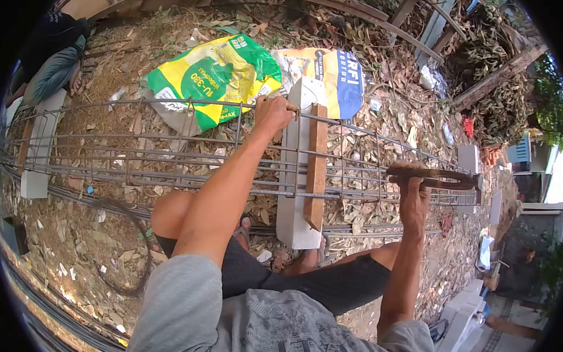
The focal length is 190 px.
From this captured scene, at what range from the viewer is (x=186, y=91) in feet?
2.02

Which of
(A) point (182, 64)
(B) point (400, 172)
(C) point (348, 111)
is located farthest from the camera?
(C) point (348, 111)

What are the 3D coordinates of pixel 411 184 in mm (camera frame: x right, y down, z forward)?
(240, 13, 295)

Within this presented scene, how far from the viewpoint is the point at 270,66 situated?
686 mm

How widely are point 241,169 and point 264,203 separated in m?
0.41

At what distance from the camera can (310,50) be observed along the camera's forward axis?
0.76 meters

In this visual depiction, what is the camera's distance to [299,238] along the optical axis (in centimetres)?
55.9

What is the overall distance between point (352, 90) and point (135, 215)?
1.10m

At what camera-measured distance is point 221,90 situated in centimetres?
64.8

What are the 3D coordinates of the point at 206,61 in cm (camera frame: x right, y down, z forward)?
(-29.3, -45.1, 61.1)

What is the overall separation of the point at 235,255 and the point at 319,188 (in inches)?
11.18

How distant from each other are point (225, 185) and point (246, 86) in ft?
1.68

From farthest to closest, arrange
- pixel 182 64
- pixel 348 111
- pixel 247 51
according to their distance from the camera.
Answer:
1. pixel 348 111
2. pixel 247 51
3. pixel 182 64

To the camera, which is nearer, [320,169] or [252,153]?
[252,153]

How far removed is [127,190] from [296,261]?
743mm

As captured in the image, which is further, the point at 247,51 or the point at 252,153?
the point at 247,51

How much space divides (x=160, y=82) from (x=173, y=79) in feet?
0.18

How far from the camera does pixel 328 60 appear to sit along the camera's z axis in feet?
2.51

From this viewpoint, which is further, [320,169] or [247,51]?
[247,51]

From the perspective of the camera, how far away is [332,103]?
816 millimetres

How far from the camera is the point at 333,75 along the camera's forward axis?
78.2 cm

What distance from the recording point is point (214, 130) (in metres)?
0.70

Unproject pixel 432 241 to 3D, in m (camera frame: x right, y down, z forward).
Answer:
(1.047, 0.438, 0.965)
